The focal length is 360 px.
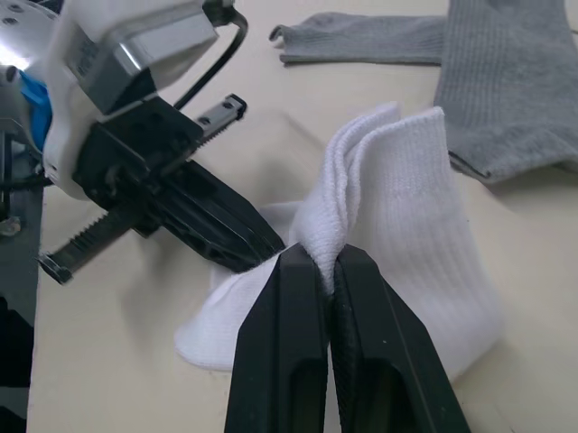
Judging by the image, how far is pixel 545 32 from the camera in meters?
0.260

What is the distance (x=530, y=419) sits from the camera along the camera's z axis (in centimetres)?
12.2

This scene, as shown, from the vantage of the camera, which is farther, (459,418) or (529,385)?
(529,385)

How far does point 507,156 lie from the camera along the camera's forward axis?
0.178m

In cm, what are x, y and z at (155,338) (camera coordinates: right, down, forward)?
(-6.7, 6.3, 17.8)

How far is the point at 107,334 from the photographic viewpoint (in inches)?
7.37

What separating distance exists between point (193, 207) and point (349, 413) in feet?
0.356

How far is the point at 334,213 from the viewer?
8.8 cm

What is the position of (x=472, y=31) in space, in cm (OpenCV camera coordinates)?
(14.0, -14.0, 26.6)

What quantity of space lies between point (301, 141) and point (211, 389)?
0.567 feet

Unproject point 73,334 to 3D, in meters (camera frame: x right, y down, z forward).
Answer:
(-0.118, 0.066, 0.193)

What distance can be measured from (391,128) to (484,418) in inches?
4.15

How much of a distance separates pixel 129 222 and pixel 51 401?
0.098 meters

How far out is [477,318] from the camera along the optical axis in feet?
0.392

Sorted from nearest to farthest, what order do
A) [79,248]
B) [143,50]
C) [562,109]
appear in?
1. [143,50]
2. [79,248]
3. [562,109]

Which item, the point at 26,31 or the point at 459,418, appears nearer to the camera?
the point at 459,418

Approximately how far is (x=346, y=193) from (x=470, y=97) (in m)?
0.192

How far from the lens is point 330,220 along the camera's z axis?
0.087 metres

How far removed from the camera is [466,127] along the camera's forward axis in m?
0.220

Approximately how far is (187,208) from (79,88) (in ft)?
0.197

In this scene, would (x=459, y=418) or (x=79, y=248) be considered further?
(x=79, y=248)

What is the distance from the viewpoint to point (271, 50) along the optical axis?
0.374 metres

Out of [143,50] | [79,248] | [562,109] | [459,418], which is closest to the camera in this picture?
[459,418]
